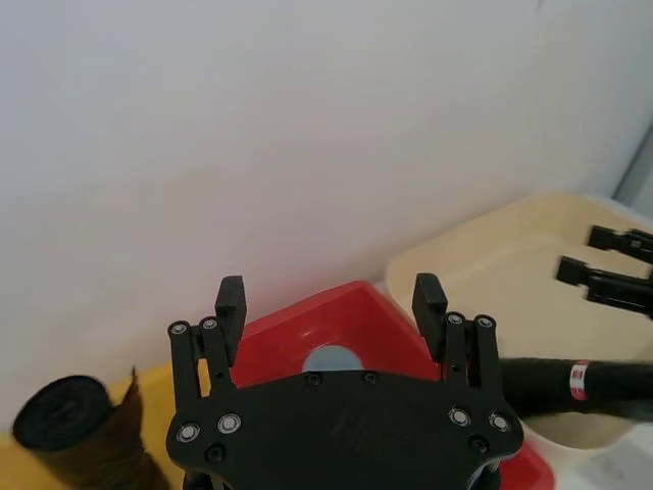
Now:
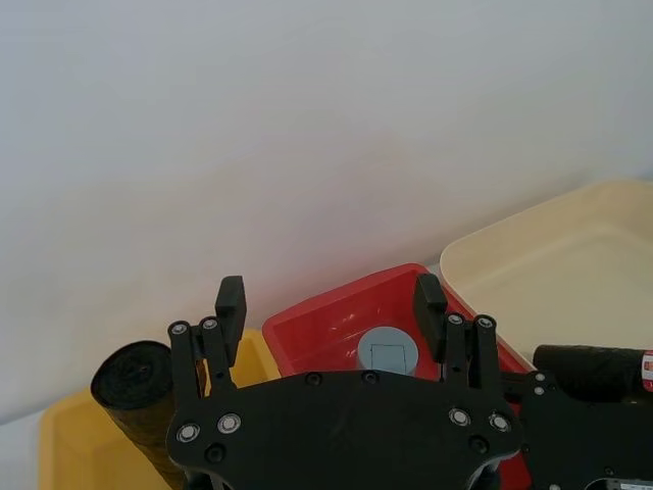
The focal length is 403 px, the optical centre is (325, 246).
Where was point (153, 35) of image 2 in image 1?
[32, 75]
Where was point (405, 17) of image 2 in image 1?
[303, 61]
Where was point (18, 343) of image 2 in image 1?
out of view
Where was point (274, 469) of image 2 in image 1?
on the gripper
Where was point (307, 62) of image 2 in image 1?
[206, 102]
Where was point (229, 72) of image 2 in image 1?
[121, 113]
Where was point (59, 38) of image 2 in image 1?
out of view
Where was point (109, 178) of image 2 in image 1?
out of view
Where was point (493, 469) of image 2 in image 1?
on the gripper
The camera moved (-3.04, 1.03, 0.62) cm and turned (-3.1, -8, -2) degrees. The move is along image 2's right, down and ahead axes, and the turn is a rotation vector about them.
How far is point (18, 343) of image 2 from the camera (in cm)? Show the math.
Match in image 1: out of view, so can't triangulate
Depth ≈ 33.2 cm
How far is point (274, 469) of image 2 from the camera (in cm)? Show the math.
Match in image 1: it moves with the camera, so can't triangulate
Depth ≈ 9.4 cm
